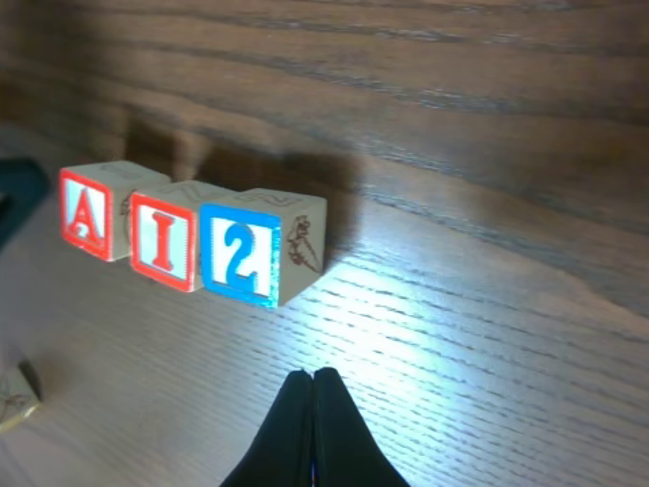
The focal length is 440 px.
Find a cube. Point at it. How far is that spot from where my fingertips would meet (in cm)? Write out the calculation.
Where the fingertips would meet: at (306, 402), depth ≈ 9.5 cm
Cube: at (261, 223), depth ≈ 12.6 cm
Ahead = object depth - fingertip depth = 12.6 - 9.5 = 3.1 cm
Right of the fingertips ≈ -1.3 cm
Down from the fingertips ≈ -4.0 cm
Straight-line distance = √(ahead² + right² + down²) = √(3.1² + (-1.3)² + (-4.0)²) = 5.2 cm
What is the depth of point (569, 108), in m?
0.11
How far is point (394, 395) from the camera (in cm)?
15.5
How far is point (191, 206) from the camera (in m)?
0.14
